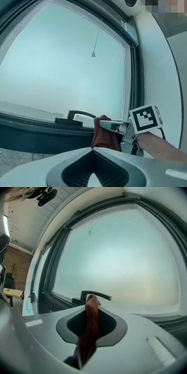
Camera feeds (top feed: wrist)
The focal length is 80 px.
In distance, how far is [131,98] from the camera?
1.816 feet

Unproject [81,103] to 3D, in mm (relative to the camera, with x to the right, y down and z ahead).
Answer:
(-56, 47, 387)

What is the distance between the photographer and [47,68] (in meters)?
0.33

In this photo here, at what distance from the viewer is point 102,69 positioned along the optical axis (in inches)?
20.02

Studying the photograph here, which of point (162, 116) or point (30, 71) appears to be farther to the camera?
point (162, 116)

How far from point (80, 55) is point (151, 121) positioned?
1.412 feet

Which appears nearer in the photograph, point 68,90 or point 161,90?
point 68,90

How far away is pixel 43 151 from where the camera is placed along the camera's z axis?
0.20 m

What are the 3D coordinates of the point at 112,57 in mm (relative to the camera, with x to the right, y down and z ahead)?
(141, -264, 593)

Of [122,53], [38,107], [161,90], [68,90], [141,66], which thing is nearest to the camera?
[38,107]

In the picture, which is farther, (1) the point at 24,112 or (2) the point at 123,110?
(2) the point at 123,110

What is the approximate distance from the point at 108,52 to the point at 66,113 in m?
0.50

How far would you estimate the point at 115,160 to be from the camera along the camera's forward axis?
6.3 centimetres

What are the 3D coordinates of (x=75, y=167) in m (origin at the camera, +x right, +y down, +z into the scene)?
(-0.017, 0.072, 0.060)

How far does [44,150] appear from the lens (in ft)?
0.67

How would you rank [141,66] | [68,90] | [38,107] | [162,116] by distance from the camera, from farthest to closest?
[141,66] → [162,116] → [68,90] → [38,107]

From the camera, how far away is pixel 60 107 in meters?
0.33

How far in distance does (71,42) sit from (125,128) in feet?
1.56

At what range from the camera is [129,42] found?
0.66 metres

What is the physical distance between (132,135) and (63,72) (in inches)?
14.18

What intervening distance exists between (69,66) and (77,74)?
5.7 centimetres

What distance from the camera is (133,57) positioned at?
66.0 centimetres

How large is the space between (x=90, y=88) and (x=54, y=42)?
0.30m
